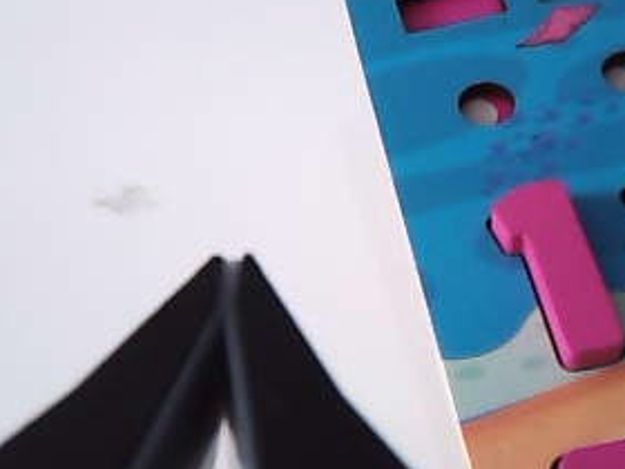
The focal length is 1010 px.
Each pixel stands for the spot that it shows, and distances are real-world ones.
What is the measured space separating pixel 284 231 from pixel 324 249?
1.5cm

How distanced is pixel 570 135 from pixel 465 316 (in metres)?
0.05

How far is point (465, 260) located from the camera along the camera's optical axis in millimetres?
215

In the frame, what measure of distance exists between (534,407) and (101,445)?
13.5 cm

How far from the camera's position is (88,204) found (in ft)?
1.05

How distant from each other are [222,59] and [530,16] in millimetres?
141

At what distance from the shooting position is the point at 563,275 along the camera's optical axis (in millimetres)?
202

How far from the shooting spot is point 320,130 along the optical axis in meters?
0.33

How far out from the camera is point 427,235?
8.65 inches

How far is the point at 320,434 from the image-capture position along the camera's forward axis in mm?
79

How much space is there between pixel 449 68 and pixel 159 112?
13.4cm

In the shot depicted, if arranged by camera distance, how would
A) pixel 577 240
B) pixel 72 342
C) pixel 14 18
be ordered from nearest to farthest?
1. pixel 577 240
2. pixel 72 342
3. pixel 14 18

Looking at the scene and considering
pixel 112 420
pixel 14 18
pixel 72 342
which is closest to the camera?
pixel 112 420

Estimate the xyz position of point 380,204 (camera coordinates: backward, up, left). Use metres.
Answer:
(-0.299, 0.009, -0.020)

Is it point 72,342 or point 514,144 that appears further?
point 72,342

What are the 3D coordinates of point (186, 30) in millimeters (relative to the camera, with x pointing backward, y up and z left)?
(-371, 76, 47)

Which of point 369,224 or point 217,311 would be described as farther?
point 369,224

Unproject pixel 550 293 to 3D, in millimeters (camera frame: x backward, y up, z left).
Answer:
(-201, -11, -46)

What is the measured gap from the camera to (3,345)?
285 millimetres

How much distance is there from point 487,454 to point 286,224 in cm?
12.1

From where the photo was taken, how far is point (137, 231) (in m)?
0.31

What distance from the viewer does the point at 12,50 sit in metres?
0.38
